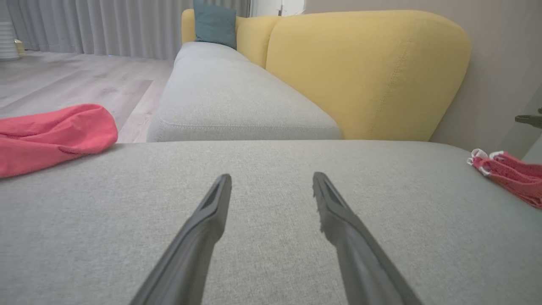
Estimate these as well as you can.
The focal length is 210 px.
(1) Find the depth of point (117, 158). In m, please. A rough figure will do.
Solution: 0.28 m
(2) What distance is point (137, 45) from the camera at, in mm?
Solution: 2887 mm
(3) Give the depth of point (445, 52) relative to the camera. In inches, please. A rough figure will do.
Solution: 21 in
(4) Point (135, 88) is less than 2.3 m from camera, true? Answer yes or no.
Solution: Yes
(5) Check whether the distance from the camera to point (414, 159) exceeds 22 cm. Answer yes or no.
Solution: Yes
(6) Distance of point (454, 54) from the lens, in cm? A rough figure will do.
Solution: 54 cm
